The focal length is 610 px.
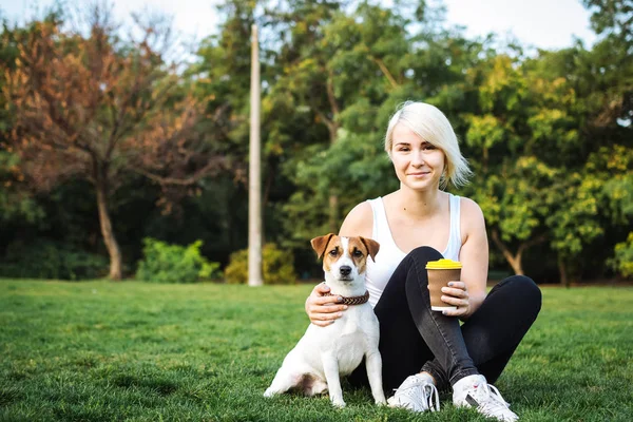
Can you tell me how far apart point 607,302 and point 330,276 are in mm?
8636

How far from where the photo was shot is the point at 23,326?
20.5 ft

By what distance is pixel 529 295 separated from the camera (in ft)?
9.96

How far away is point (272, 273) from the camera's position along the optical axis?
17.3m

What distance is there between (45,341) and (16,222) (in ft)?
47.2

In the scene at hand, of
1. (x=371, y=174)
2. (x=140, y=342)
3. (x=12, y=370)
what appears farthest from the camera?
(x=371, y=174)

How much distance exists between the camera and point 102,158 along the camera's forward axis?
16203mm

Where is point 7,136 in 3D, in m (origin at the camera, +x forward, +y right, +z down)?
(16.61, -8.35, -2.01)

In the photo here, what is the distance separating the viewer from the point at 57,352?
483 centimetres

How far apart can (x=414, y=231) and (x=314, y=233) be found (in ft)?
52.9

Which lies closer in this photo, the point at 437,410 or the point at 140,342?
the point at 437,410

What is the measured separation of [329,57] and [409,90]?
3.78 meters

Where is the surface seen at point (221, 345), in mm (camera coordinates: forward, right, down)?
(5445, -847, 1193)

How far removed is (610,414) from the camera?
2.89 m

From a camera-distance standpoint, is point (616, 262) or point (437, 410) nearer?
point (437, 410)

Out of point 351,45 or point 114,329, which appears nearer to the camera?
point 114,329

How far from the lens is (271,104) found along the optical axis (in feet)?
62.6

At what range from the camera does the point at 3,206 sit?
664 inches

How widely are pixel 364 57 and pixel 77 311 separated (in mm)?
11657

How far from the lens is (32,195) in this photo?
17.4m

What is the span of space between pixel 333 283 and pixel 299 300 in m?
7.48

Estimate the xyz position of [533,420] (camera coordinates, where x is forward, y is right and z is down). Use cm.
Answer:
(268, 95, 91)

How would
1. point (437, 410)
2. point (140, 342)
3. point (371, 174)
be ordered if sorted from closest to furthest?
1. point (437, 410)
2. point (140, 342)
3. point (371, 174)
